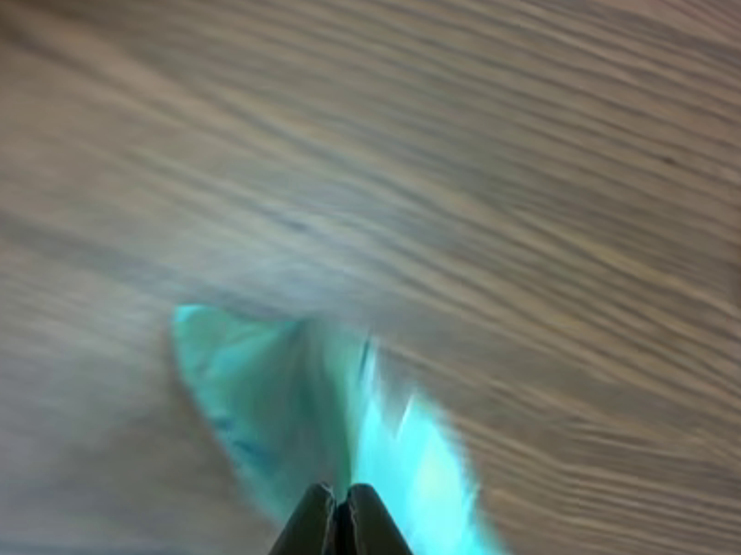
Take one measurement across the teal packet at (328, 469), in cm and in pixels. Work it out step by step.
Physical size ~ 7.2 cm
Opposite edges: (275, 521), (414, 387)
Size in pixels = sqrt((414 - 275)**2 + (521 - 387)**2) = 193 px
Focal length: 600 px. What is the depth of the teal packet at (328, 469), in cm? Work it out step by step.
Distance = focal length * physical size / size in pixels = 600 * 7.2 / 193 = 22.4 cm
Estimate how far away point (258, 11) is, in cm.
23.3
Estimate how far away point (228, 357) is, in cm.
21.6
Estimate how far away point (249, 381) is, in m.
0.216
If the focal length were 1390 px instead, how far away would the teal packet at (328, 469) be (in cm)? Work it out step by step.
Distance = focal length * physical size / size in pixels = 1390 * 7.2 / 193 = 51.9 cm
